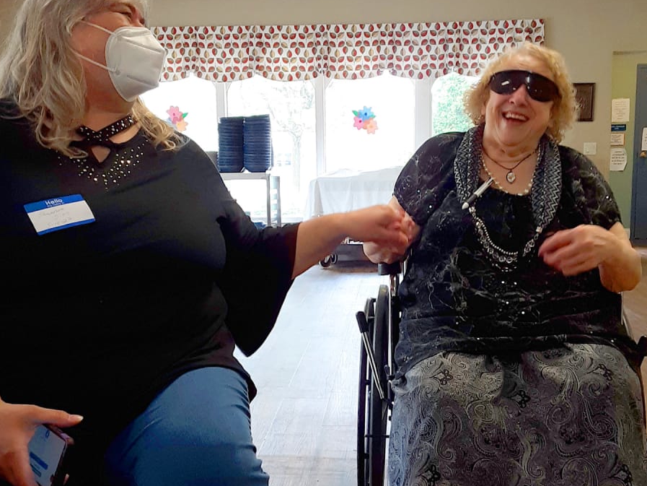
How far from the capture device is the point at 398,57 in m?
5.98

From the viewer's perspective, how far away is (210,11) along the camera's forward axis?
6157 mm

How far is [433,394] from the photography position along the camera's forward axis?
1.21 metres

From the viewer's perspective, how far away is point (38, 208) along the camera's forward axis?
968 millimetres

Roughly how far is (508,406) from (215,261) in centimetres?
64

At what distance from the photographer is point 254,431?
2139 mm

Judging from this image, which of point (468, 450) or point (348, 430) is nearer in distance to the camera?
point (468, 450)

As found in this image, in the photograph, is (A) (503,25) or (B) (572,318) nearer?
(B) (572,318)

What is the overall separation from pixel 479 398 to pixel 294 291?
3282mm

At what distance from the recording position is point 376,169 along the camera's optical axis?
5.65 meters

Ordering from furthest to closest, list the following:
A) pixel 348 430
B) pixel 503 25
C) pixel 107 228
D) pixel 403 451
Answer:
pixel 503 25
pixel 348 430
pixel 403 451
pixel 107 228

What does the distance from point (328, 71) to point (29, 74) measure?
518 cm

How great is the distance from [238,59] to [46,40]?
525 cm

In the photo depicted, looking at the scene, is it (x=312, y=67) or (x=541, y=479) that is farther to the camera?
(x=312, y=67)

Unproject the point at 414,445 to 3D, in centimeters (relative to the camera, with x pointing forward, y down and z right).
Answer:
(119, 40, 18)

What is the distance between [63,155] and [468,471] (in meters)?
0.93

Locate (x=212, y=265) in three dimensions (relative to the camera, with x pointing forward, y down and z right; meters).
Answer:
(1.10, 0.04, -0.20)

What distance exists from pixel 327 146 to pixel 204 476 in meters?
5.64

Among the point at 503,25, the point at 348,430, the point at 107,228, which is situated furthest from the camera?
the point at 503,25

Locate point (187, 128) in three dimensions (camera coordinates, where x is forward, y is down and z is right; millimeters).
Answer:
(6512, -1218, -1457)

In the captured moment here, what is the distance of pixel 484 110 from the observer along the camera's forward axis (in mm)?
1718

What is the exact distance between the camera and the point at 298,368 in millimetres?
2787

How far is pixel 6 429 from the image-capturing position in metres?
0.88
